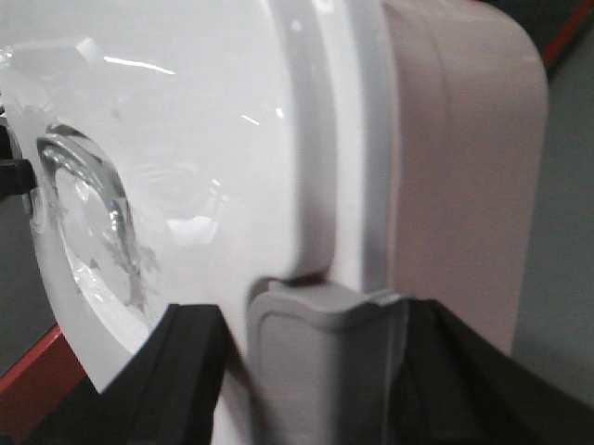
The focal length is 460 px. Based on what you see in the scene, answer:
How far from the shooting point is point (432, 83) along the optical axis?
9.4cm

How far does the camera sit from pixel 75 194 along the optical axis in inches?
6.96

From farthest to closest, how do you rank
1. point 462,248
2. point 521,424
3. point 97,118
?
point 97,118 > point 462,248 > point 521,424

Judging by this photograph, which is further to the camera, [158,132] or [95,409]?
[158,132]

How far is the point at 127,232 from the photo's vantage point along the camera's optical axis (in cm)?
15.6

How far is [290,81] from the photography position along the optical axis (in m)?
0.085

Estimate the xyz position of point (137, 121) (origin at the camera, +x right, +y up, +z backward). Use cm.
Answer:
(-4.3, 2.3, -12.6)

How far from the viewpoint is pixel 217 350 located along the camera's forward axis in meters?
0.100

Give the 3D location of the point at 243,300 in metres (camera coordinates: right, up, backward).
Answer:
(-0.012, -0.022, -0.108)

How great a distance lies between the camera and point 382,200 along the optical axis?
3.61 inches

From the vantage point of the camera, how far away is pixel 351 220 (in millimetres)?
92

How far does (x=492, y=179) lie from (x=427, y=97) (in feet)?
0.113

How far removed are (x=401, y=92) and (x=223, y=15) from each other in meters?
0.038

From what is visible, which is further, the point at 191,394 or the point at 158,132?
the point at 158,132

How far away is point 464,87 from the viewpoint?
10.0cm

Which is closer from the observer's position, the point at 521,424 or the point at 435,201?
the point at 521,424

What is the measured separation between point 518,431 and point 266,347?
2.00 inches

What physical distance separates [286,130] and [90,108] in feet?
0.293

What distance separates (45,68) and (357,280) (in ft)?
0.459

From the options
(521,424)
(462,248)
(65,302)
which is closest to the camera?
(521,424)

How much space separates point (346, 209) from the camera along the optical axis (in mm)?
92

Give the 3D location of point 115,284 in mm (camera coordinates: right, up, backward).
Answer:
(-70, -31, -179)

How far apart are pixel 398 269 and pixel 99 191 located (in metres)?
0.104
